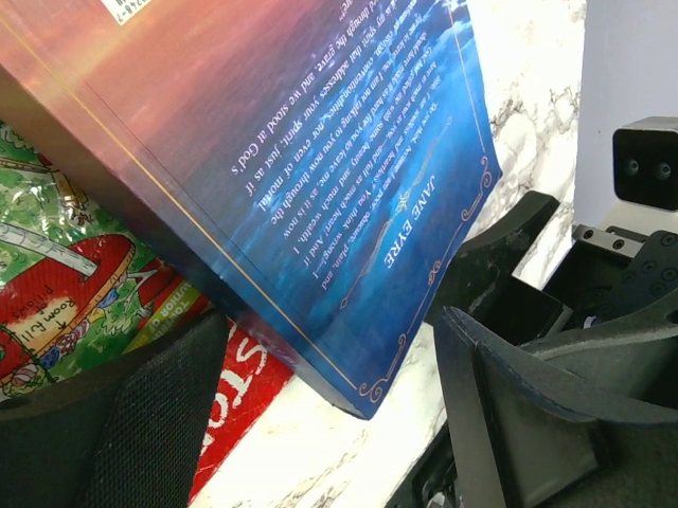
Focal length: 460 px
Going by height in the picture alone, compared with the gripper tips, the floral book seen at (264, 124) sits higher.
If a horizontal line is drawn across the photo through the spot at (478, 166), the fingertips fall below it.
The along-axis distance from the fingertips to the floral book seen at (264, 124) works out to 2.1 cm.
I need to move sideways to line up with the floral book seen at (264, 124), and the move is 1.5 cm to the left.
